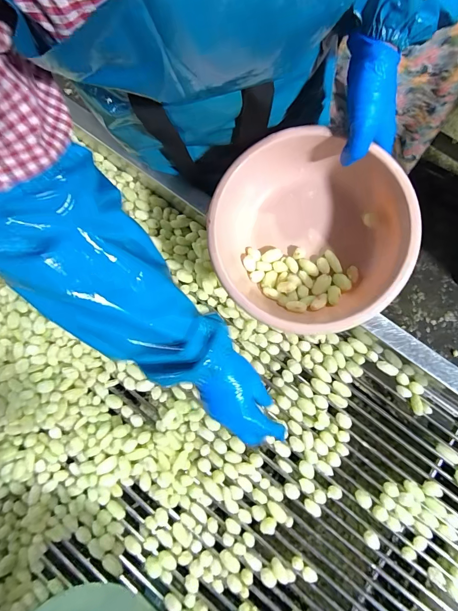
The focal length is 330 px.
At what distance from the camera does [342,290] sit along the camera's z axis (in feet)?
1.424

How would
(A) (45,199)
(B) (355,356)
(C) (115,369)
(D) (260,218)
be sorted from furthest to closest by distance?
1. (C) (115,369)
2. (B) (355,356)
3. (D) (260,218)
4. (A) (45,199)

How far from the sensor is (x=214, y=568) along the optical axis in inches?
21.04

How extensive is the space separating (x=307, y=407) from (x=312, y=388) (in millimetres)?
29

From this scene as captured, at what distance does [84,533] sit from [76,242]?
47.3cm

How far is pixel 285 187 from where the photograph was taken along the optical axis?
0.436 m

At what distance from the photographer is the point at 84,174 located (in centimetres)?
30.4

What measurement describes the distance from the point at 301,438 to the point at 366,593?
217 mm

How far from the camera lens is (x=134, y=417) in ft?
1.881

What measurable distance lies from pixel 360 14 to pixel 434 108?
0.441 meters

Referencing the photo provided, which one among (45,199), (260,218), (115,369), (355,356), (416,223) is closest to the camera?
(45,199)

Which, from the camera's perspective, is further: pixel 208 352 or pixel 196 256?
pixel 196 256

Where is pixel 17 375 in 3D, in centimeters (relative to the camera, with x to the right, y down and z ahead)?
(-32.3, 10.0, 57.2)

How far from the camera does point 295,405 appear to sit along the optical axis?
1.767 ft

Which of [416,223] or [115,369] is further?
[115,369]

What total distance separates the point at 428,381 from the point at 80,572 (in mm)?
586

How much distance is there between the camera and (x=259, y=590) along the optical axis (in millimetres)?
530

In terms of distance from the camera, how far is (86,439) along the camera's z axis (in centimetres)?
56.7

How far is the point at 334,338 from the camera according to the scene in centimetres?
53.8

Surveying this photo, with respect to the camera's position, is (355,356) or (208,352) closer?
(208,352)

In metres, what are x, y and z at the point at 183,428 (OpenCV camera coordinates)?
(-0.065, 0.181, 0.557)

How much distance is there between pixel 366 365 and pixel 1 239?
494 mm

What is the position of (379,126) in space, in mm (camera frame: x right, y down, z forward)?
(164, -194, 322)
